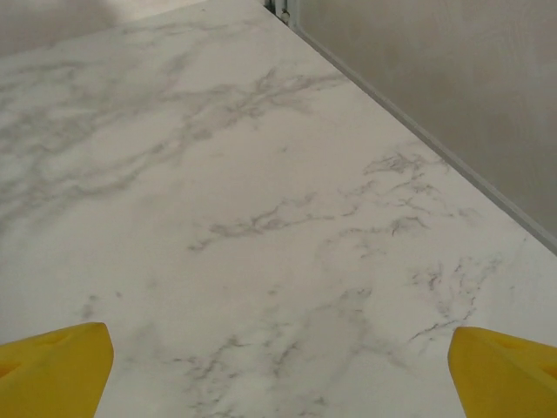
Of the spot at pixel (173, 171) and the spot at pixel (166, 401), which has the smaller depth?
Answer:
the spot at pixel (166, 401)
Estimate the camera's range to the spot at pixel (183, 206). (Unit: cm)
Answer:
24.8 centimetres
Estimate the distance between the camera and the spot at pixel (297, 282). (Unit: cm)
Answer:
21.0 centimetres
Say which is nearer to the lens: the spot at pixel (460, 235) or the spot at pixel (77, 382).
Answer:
the spot at pixel (77, 382)
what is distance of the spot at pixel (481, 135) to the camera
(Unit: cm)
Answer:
29.4 centimetres
